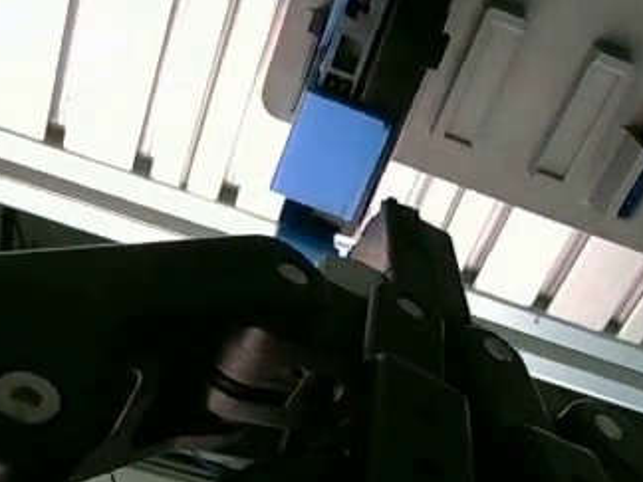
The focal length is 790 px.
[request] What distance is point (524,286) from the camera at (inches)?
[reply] It's roughly 14.7 in from the lens.
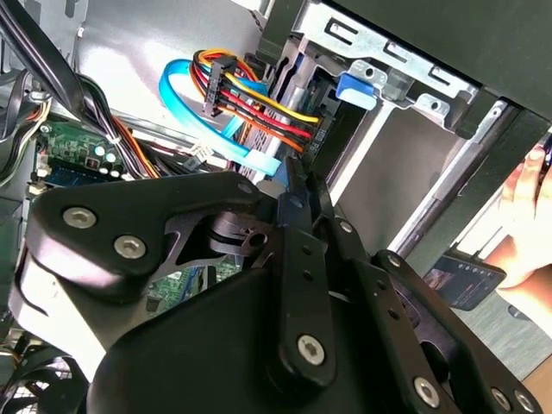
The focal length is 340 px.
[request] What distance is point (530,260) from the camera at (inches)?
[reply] It's roughly 16.8 in from the lens.
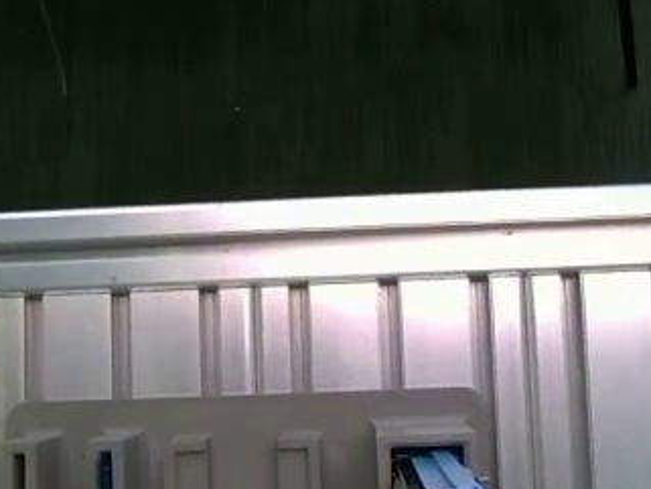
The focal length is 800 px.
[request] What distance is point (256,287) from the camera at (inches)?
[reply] It's roughly 13.9 in from the lens.
